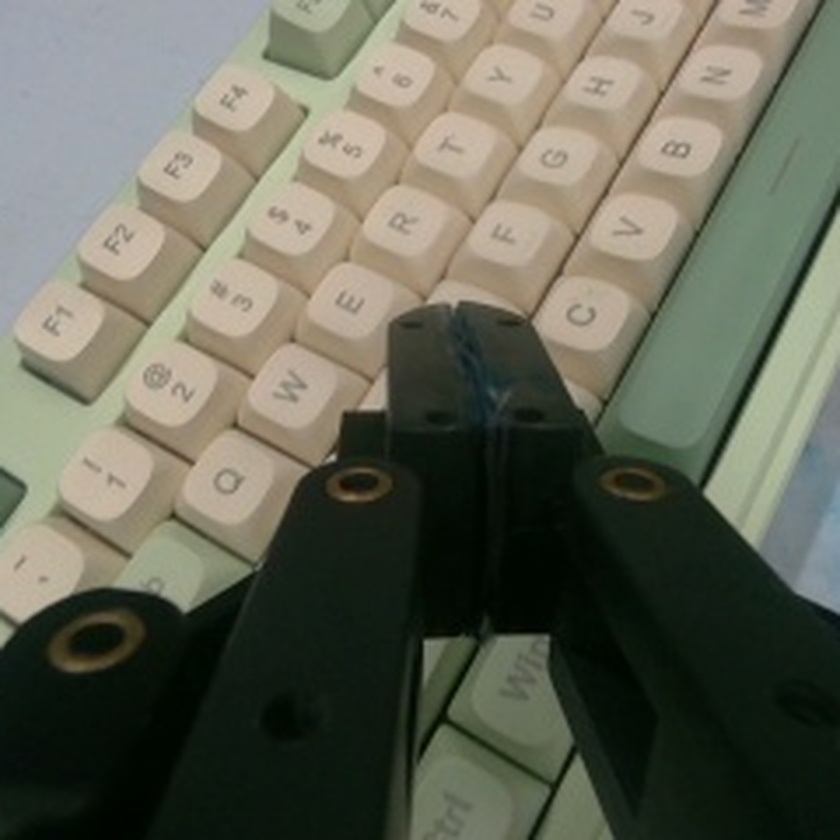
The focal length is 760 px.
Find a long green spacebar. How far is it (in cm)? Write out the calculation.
Position in the image: (687, 376)
Edges: (720, 200), (814, 247)
Size in the image = sqrt((814 - 720)**2 + (247 - 200)**2) = 105 px
Physical size ~ 1.7 cm
Depth = focal length * physical size / size in the image = 760 * 1.7 / 105 = 12.3 cm
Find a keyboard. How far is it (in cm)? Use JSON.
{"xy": [628, 166], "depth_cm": 13.8}
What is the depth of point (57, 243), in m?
0.20
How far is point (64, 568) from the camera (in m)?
0.12
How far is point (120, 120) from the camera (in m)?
0.22
